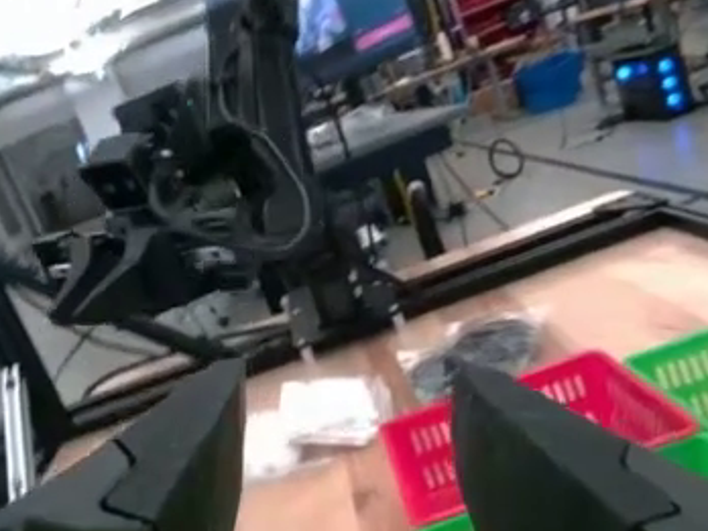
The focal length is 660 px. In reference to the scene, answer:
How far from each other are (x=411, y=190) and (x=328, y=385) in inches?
47.03

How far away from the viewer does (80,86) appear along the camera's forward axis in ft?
12.343

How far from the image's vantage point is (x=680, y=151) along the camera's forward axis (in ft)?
13.273

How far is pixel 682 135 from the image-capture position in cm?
434.9

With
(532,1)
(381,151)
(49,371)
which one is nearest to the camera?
(49,371)

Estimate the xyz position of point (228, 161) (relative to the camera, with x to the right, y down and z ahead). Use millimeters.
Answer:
(-110, -90, 567)

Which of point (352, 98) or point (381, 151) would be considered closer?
point (381, 151)

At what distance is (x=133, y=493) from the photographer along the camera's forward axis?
0.061m

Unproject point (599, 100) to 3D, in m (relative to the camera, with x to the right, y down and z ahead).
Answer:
(1.997, -1.357, 5.666)

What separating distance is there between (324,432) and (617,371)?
0.752 feet

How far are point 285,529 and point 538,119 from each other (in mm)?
5708

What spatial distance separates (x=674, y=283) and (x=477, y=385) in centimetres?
59.0

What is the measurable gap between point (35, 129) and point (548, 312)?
3790 mm

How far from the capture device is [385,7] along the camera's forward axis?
1016 millimetres

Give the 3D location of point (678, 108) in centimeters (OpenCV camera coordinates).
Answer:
(222.1, -108.2, 479.8)

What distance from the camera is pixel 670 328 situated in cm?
55.2

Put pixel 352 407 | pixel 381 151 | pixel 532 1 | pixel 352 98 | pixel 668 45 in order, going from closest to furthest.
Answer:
pixel 352 407, pixel 381 151, pixel 352 98, pixel 668 45, pixel 532 1

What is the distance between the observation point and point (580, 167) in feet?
14.565

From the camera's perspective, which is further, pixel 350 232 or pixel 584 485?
pixel 350 232

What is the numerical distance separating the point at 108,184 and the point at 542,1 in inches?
210.04

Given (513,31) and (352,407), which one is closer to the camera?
(352,407)

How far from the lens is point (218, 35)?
26.01 inches

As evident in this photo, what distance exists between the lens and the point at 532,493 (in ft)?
0.261
